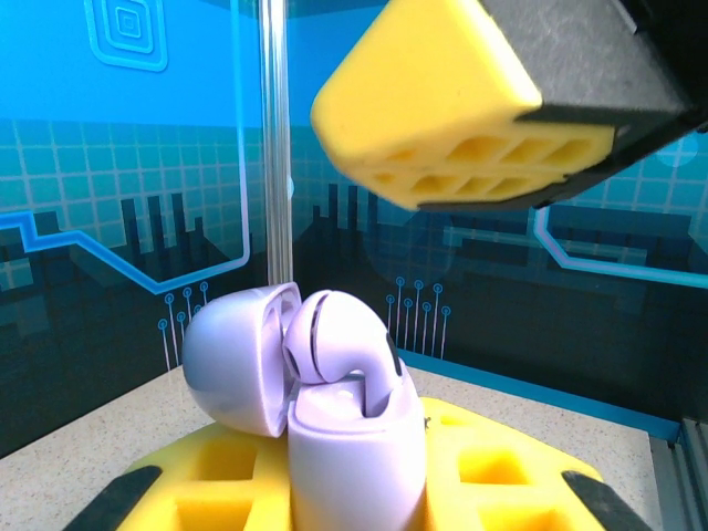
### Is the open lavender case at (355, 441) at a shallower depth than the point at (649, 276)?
yes

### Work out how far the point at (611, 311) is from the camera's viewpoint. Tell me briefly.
Depth: 25.1 in.

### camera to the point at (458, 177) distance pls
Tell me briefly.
The point at (458, 177) sits about 3.8 in away.

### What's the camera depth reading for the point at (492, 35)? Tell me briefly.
It's about 2.8 in away.

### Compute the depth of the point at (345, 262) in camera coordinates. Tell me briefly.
It's roughly 33.8 in from the lens.

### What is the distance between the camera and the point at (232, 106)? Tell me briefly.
It's roughly 30.3 in from the lens.

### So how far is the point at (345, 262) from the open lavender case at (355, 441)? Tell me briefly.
31.7 in or so.

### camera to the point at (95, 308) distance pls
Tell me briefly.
24.0 in.

